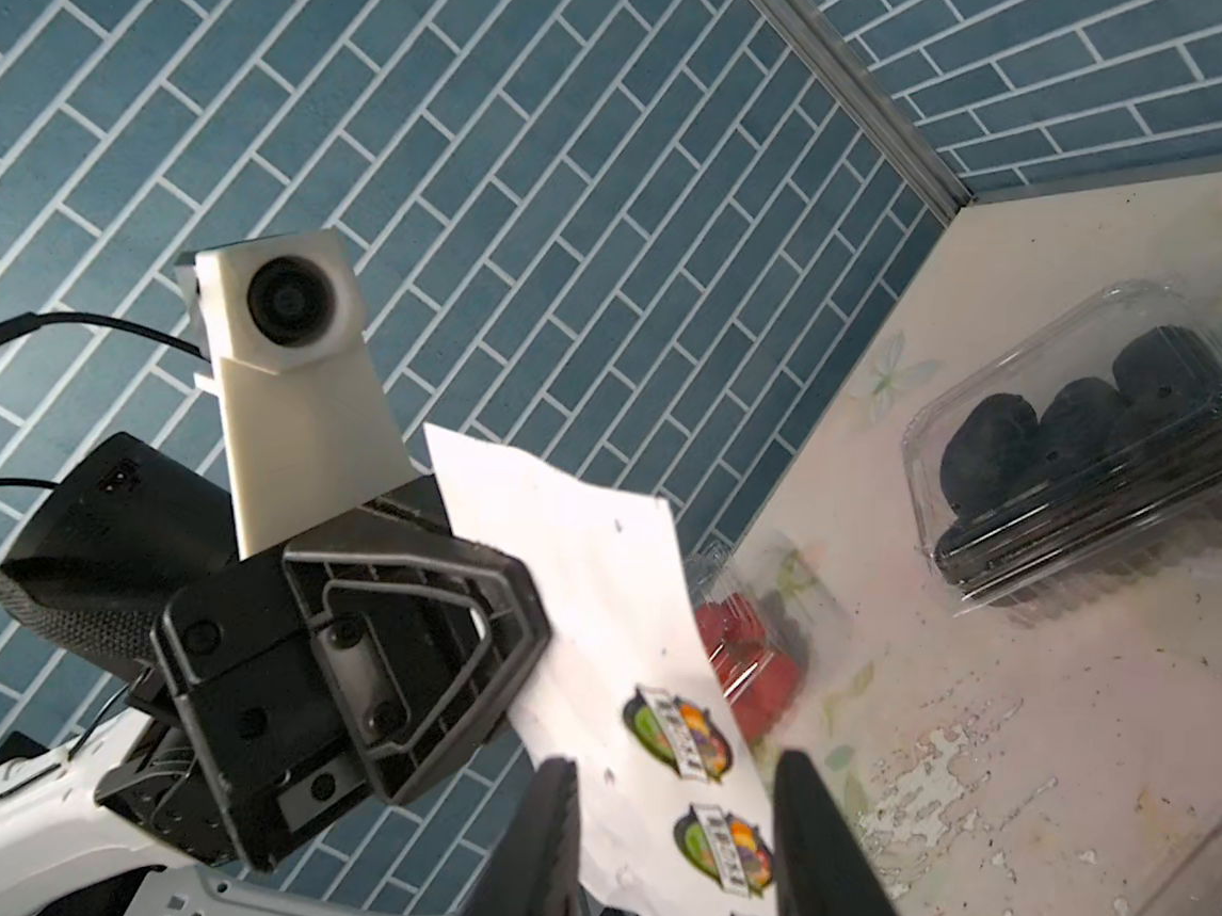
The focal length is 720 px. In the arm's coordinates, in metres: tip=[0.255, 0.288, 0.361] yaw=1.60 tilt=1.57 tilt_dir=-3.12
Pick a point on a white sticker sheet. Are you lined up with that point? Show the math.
White sticker sheet: at (596, 582)
Where the gripper would land, going straight down: below the picture
Offset right in the picture ≈ -0.006 m
Offset up in the picture ≈ 0.033 m
Picture right, in the arm's axes = (cos(yaw), sin(yaw)) = (cos(1.60), sin(1.60)) = (-0.029, 1.000)
Picture up, in the arm's axes = (-sin(yaw), cos(yaw)) = (-1.000, -0.029)
Move = offset right * picture right + offset up * picture up = -0.006 * (-0.029, 1.000) + 0.033 * (-1.000, -0.029) = (-0.033, -0.007) m
Target = tip + move = (0.255, 0.288) + (-0.033, -0.007) = (0.222, 0.281) m
Length of the move = sqrt((-0.033)^2 + (-0.007)^2) = 0.034 m
Lined up (within 0.02 m)? 0.034 >= 0.02, so no
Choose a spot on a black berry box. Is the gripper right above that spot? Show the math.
Black berry box: at (1107, 449)
Where the gripper would land, going straight down: below the picture
Offset right in the picture ≈ 0.082 m
Offset up in the picture ≈ 0.279 m
Picture right, in the arm's axes = (cos(yaw), sin(yaw)) = (cos(1.60), sin(1.60)) = (-0.029, 1.000)
Picture up, in the arm's axes = (-sin(yaw), cos(yaw)) = (-1.000, -0.029)
Move = offset right * picture right + offset up * picture up = 0.082 * (-0.029, 1.000) + 0.279 * (-1.000, -0.029) = (-0.281, 0.074) m
Target = tip + move = (0.255, 0.288) + (-0.281, 0.074) = (-0.026, 0.362) m
Length of the move = sqrt((-0.281)^2 + 0.074^2) = 0.291 m
Lined up (within 0.02 m)? 0.291 >= 0.02, so no
